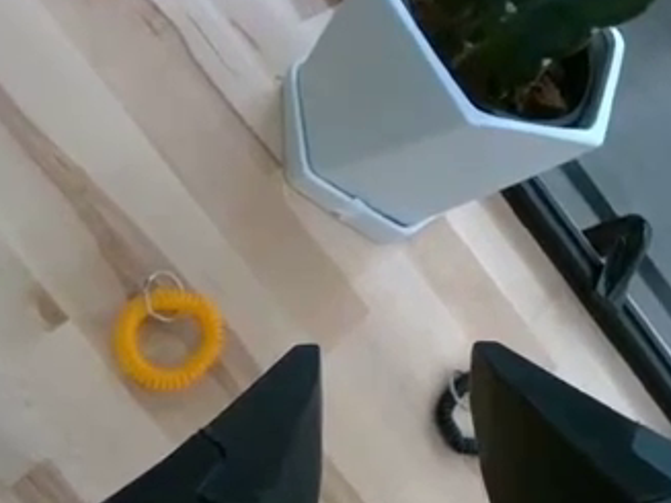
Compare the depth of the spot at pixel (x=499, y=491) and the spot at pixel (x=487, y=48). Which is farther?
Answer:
spot at pixel (x=487, y=48)
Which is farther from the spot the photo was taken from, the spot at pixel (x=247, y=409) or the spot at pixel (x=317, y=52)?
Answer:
spot at pixel (x=317, y=52)
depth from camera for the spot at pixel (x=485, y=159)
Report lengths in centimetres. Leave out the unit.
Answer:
29.9
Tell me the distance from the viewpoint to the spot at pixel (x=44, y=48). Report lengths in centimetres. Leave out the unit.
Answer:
34.6
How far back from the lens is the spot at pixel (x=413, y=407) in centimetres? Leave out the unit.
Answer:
37.8
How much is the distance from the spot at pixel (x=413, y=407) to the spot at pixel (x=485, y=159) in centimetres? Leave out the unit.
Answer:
15.4
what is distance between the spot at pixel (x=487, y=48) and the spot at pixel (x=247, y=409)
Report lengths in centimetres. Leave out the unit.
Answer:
24.8
